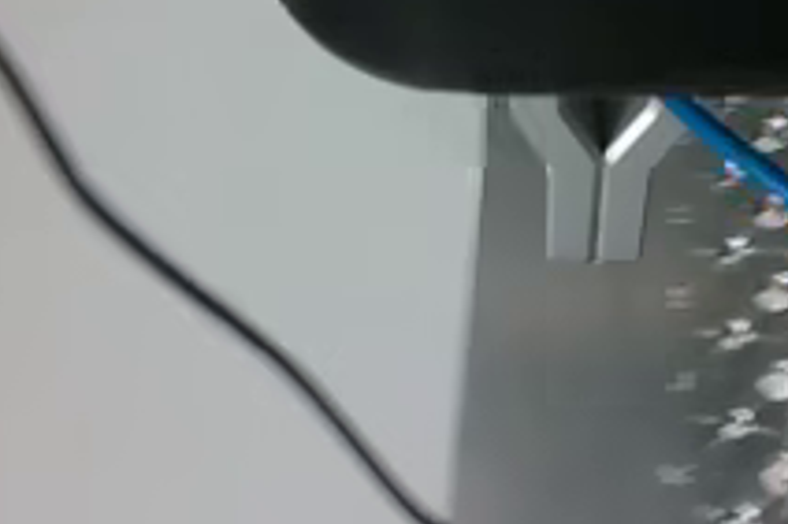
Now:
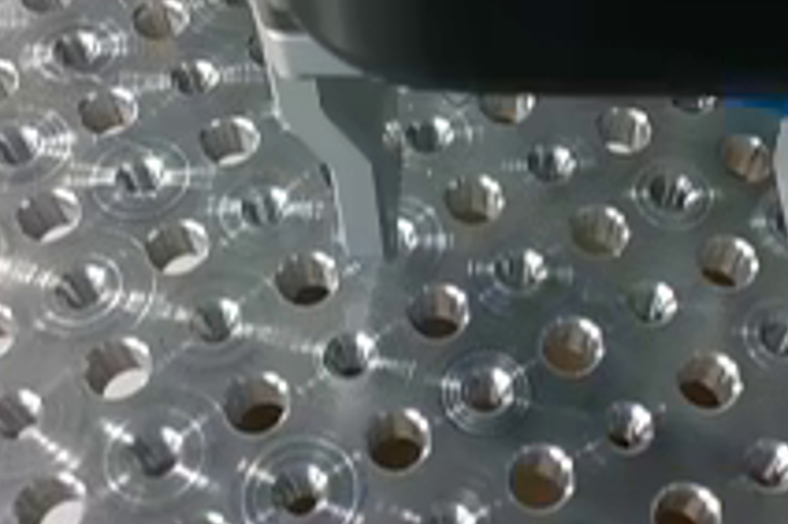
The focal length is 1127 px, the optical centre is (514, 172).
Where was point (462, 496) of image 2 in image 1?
out of view
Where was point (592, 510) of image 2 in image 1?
out of view
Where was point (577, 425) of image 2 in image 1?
out of view
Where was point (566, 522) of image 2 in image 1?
out of view
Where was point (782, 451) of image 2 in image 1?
out of view
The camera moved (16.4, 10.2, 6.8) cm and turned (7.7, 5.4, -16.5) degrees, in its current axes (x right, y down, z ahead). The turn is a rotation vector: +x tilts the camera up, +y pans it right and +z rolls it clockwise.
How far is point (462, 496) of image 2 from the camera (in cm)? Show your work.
In image 1: out of view, so can't triangulate
Estimated depth ≈ 15.0 cm
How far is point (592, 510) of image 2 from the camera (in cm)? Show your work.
In image 1: out of view, so can't triangulate
Estimated depth ≈ 15.0 cm
